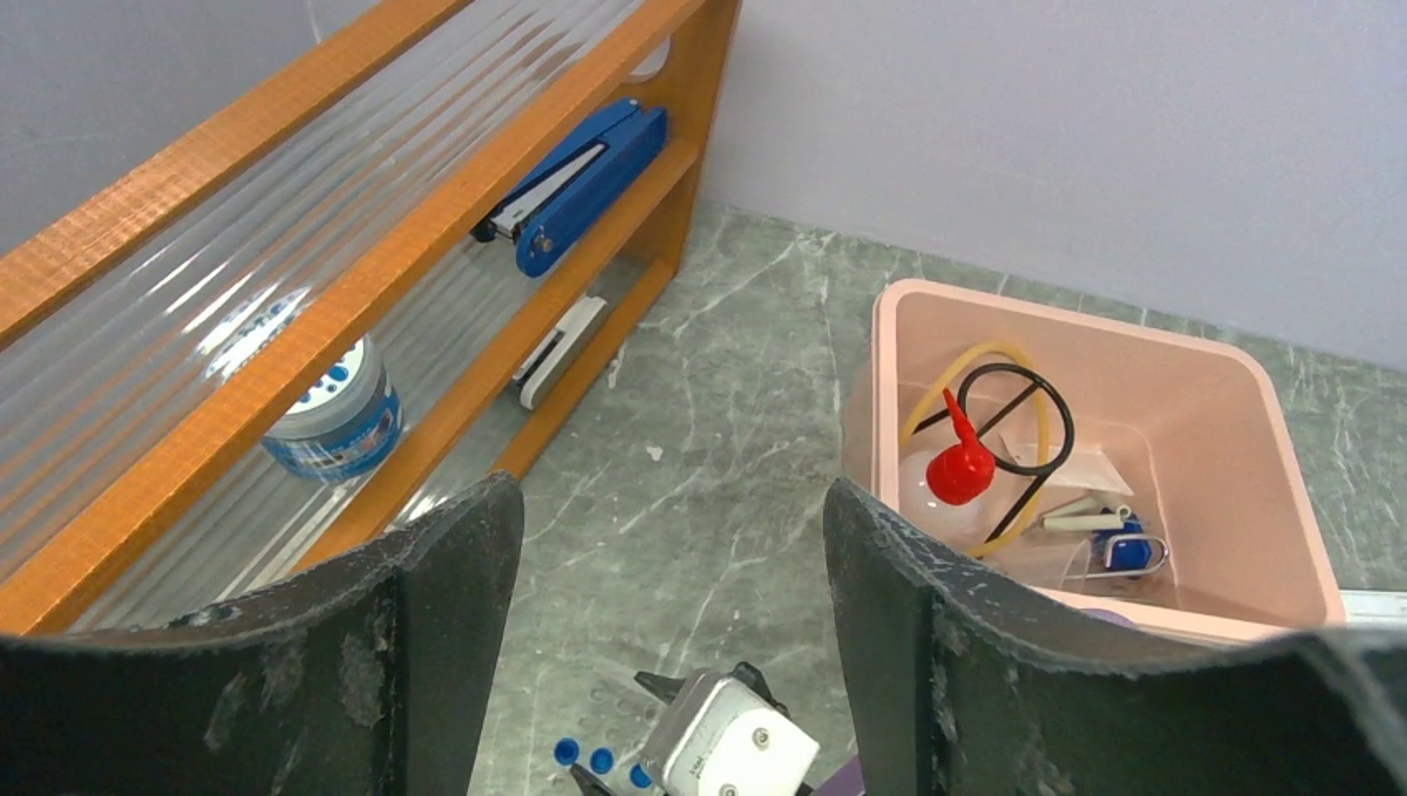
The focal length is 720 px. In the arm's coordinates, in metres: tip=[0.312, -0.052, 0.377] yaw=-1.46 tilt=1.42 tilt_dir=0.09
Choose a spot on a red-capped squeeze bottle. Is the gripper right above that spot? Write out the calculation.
Red-capped squeeze bottle: pixel (944, 476)
Going straight down, the gripper lands at: (588, 711)
Gap right in the image ≈ 0.198 m
Gap up in the image ≈ 0.124 m
Image right, in the arm's axes = (cos(yaw), sin(yaw)) = (cos(-1.46), sin(-1.46)) = (0.111, -0.994)
Image up, in the arm's axes = (-sin(yaw), cos(yaw)) = (0.994, 0.111)
Move = gap right × image right + gap up × image up = 0.198 × (0.111, -0.994) + 0.124 × (0.994, 0.111) = (0.145, -0.183) m
New position = tip + move = (0.312, -0.052) + (0.145, -0.183) = (0.457, -0.235) m
Length of the move = √(0.145² + (-0.183)²) = 0.233 m
Lined up (within 0.02 m)? 0.233 ≥ 0.02, so no
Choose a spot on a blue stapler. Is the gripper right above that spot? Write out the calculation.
Blue stapler: pixel (564, 194)
Going straight down, the gripper lands at: (588, 711)
Gap right in the image ≈ -0.047 m
Gap up in the image ≈ 0.254 m
Image right, in the arm's axes = (cos(yaw), sin(yaw)) = (cos(-1.46), sin(-1.46)) = (0.111, -0.994)
Image up, in the arm's axes = (-sin(yaw), cos(yaw)) = (0.994, 0.111)
Move = gap right × image right + gap up × image up = -0.047 × (0.111, -0.994) + 0.254 × (0.994, 0.111) = (0.247, 0.075) m
New position = tip + move = (0.312, -0.052) + (0.247, 0.075) = (0.559, 0.023) m
Length of the move = √(0.247² + 0.075²) = 0.258 m
Lined up (within 0.02 m)? 0.258 ≥ 0.02, so no
